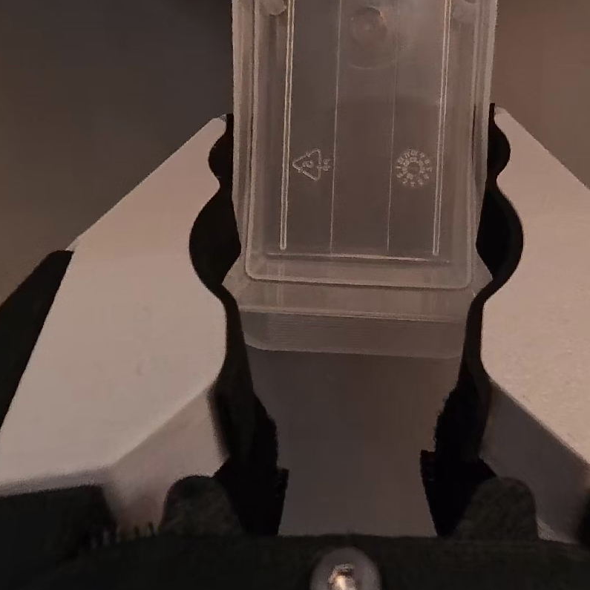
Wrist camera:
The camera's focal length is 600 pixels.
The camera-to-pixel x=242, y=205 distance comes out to 14cm.
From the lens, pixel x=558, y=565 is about 5cm away.
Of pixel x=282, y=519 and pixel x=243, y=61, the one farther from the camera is pixel x=282, y=519.
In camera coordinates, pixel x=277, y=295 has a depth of 14cm.
